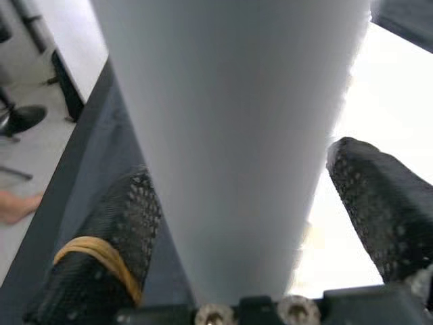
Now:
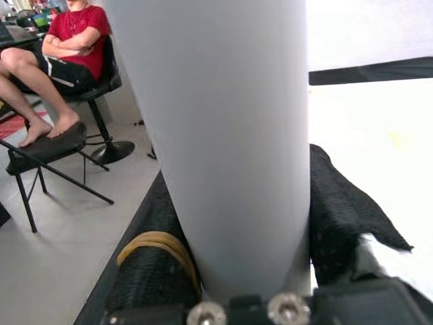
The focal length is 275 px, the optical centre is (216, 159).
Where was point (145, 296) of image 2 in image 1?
on the gripper
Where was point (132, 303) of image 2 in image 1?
on the gripper
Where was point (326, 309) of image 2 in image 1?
on the gripper
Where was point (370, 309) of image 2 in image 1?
on the gripper
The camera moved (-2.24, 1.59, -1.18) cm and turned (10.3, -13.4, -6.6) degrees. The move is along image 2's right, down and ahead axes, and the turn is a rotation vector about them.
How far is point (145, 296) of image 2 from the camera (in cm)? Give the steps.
In image 1: it moves with the camera, so can't triangulate
Depth by eye: about 6.2 cm
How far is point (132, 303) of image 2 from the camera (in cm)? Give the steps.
In image 1: it moves with the camera, so can't triangulate
Depth by eye: about 6.2 cm
